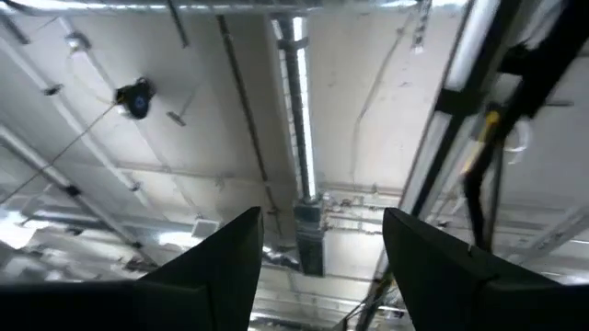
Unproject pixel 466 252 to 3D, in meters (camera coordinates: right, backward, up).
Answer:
(0.040, -0.071, -0.020)

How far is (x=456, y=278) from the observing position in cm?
6.5

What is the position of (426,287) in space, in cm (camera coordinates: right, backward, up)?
(3.4, -7.8, -3.1)

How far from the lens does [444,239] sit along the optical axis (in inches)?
3.05

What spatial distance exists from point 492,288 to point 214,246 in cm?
6.0

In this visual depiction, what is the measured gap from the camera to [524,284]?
0.187 feet

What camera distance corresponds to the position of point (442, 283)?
0.232 feet

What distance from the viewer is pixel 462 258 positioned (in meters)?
0.07

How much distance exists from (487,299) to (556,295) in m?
0.01

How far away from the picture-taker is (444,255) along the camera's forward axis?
70 mm

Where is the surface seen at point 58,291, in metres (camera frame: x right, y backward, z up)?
(-0.028, -0.035, -0.015)

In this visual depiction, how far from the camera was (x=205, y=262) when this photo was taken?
0.07 metres

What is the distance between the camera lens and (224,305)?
6.7 centimetres

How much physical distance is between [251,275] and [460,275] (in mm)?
54

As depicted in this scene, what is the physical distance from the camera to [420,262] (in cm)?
8.0
